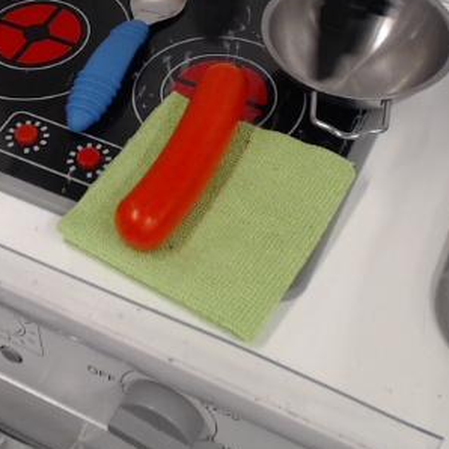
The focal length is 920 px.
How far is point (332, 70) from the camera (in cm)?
38.9
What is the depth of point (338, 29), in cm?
37.2
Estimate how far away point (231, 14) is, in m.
0.428
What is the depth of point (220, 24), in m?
0.421
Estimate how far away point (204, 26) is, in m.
0.416
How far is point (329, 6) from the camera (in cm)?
36.8
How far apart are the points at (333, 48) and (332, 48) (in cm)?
0.1
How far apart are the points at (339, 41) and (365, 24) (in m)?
0.025
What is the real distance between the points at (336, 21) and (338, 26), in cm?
0.2
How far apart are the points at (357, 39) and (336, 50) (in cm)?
2.5
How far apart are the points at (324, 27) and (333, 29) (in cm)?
0.4
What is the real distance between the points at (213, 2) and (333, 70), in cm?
6.1
